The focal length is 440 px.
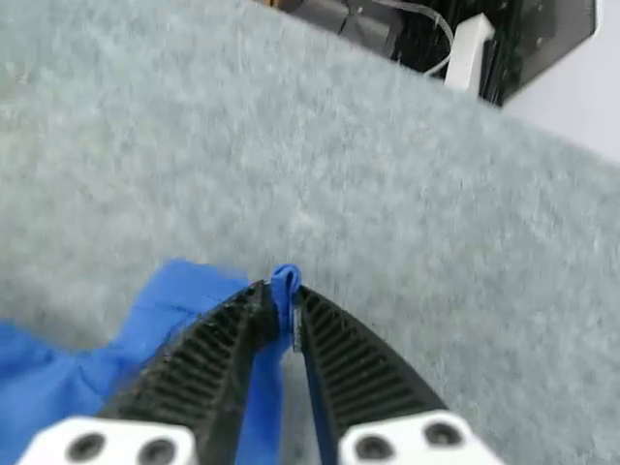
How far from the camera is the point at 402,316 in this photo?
21.1 centimetres

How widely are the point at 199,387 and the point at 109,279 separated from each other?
0.383ft

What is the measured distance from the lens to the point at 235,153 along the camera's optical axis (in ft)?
0.700

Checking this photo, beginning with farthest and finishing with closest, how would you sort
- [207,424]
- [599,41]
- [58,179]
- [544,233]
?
[599,41], [544,233], [58,179], [207,424]

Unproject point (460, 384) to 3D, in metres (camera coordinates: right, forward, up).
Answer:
(0.074, 0.209, -0.075)

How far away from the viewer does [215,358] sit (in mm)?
100

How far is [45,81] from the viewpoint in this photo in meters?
0.203

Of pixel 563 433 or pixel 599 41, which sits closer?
pixel 563 433

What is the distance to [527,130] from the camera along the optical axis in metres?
0.248

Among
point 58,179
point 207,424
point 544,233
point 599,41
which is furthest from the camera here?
point 599,41

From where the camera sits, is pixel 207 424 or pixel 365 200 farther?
pixel 365 200

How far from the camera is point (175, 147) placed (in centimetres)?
20.8

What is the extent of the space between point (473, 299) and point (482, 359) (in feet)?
0.094

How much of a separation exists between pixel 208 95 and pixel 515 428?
21.8cm

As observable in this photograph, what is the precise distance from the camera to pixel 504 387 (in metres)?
0.213

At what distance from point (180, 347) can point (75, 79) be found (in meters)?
0.162

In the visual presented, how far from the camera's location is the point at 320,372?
0.097 m

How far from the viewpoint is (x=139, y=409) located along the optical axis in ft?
0.272

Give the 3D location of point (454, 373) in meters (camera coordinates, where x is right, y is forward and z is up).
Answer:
(0.071, 0.210, -0.070)

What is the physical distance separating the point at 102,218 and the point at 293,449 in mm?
129

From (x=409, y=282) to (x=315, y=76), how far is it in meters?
0.117

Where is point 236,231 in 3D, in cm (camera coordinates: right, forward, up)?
(-3.1, 20.5, -0.2)

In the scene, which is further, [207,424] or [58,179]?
[58,179]
